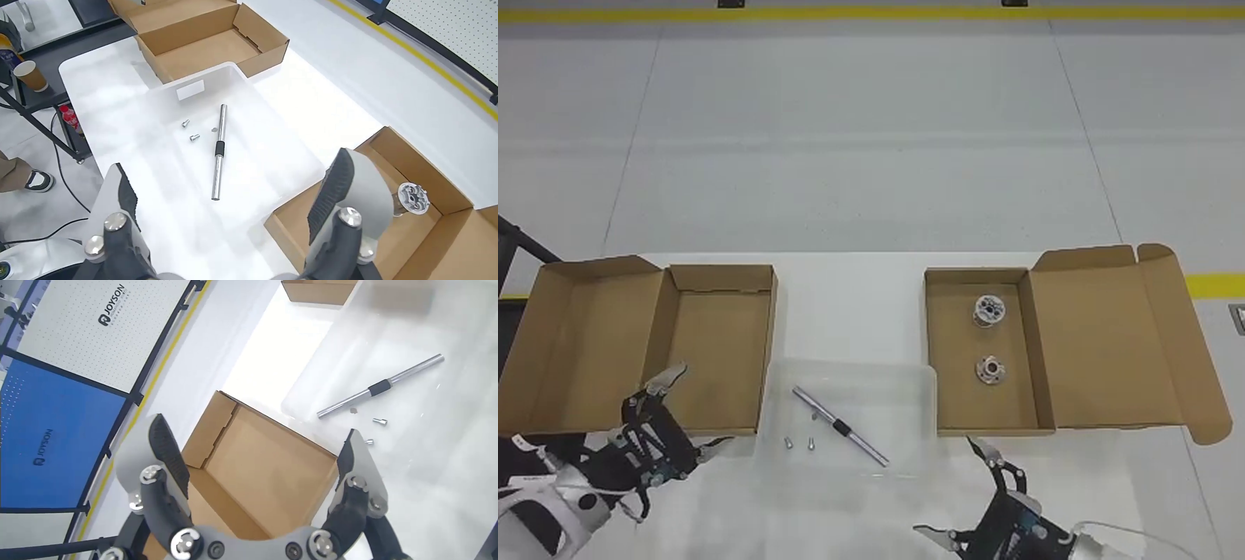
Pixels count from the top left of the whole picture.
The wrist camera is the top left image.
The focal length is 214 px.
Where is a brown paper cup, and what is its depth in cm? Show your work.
Pixel: (31, 75)
Edges: (20, 64), (45, 89)
Apparent size = √((45 - 20)² + (89 - 64)²) = 35 px
Physical size ≈ 11.9 cm
Depth = focal length × physical size / apparent size = 214 × 11.9 / 35 = 72.8 cm
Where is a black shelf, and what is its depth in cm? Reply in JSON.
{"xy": [47, 97], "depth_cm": 72.1}
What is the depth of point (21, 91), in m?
0.732
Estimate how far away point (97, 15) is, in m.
1.092
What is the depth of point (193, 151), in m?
0.433
